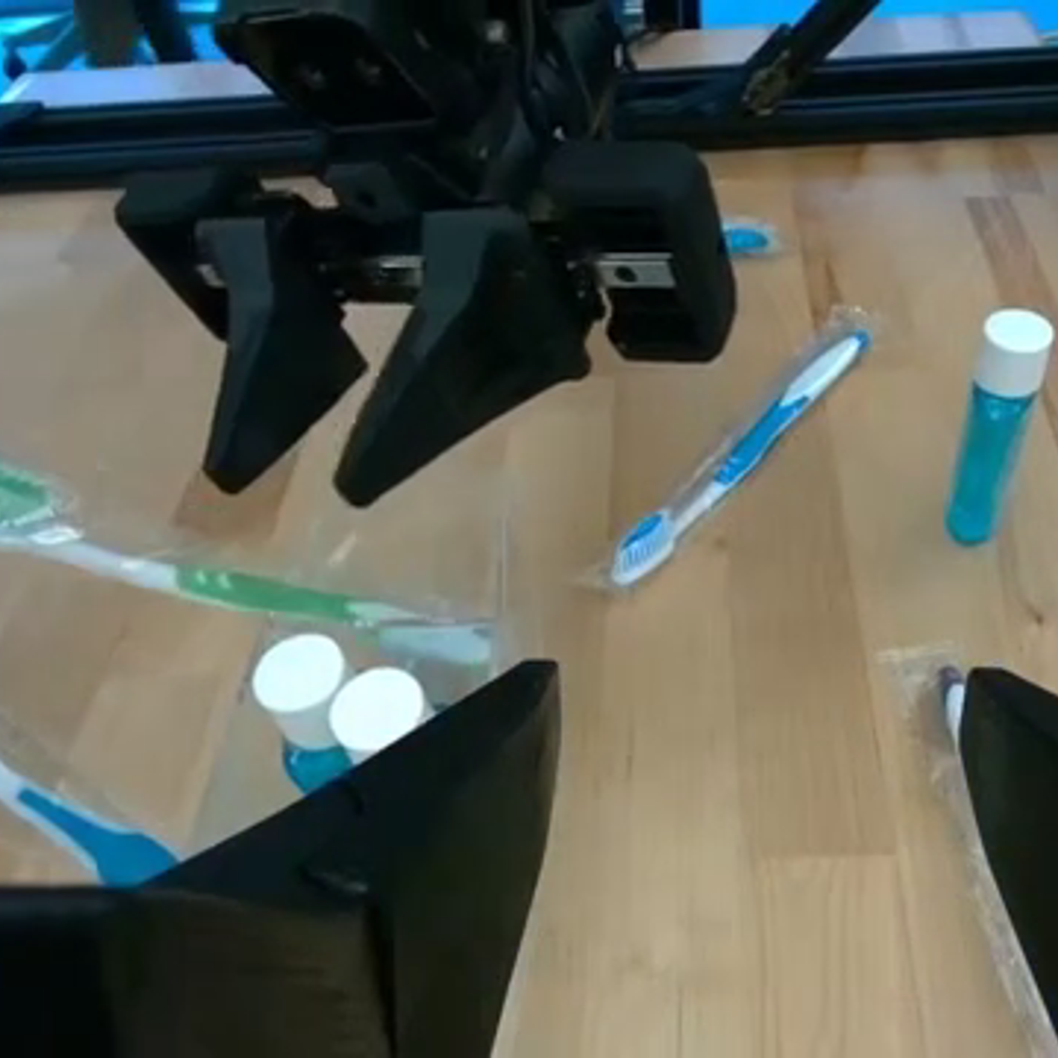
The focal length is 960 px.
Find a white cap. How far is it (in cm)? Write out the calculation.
Position in the image: (1009, 368)
Edge pixels: (1006, 394), (1024, 310)
Span in the image = √((1024 − 1006)² + (394 − 310)²) = 86 px
True span ≈ 2.8 cm
Depth = focal length × true span / span in the image = 960 × 2.8 / 86 = 31.3 cm
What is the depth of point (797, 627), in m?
0.349
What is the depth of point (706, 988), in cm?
27.0
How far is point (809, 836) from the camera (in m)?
0.297
